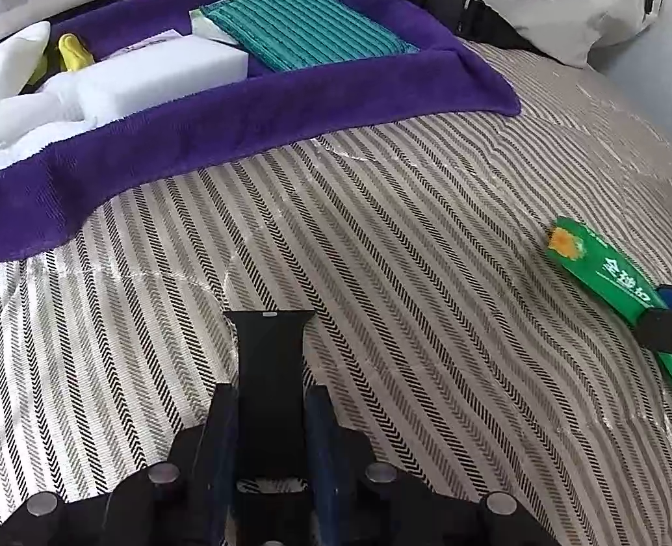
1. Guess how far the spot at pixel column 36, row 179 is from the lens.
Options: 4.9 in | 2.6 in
4.9 in
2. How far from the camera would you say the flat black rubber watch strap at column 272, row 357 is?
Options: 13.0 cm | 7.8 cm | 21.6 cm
13.0 cm
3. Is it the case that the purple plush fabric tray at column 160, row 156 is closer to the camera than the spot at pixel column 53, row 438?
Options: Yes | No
No
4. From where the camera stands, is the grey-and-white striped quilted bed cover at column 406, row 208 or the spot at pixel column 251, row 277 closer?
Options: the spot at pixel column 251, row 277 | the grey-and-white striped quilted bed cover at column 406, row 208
the spot at pixel column 251, row 277
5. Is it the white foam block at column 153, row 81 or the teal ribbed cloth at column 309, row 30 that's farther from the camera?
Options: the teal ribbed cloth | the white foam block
the teal ribbed cloth
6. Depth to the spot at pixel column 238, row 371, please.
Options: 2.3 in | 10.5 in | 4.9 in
4.9 in
